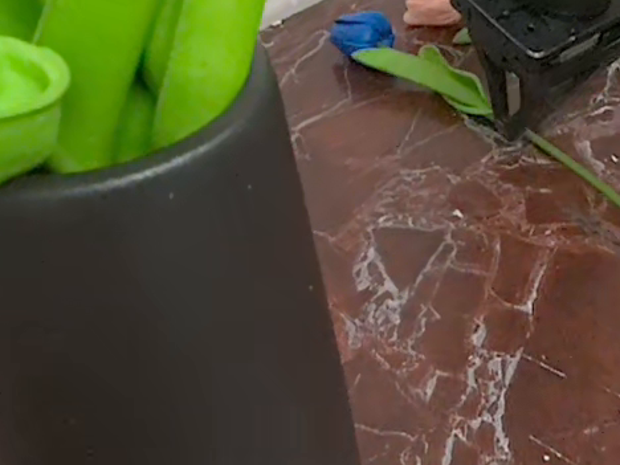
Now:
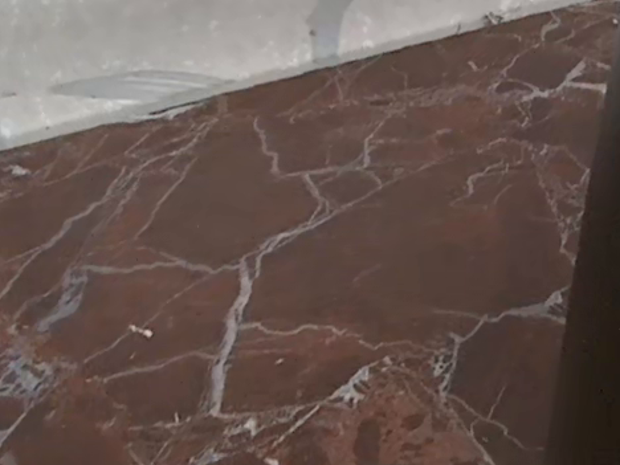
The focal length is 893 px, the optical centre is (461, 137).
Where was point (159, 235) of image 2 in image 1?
out of view
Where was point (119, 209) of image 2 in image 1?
out of view
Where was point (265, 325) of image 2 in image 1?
out of view
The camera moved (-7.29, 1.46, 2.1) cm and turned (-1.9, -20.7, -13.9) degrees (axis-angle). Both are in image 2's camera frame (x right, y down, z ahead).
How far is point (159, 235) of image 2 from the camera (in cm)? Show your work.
Match in image 1: out of view, so can't triangulate
Depth by eye ~ 42.6 cm
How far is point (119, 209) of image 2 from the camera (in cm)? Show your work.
Match in image 1: out of view, so can't triangulate
Depth by eye ~ 44.0 cm
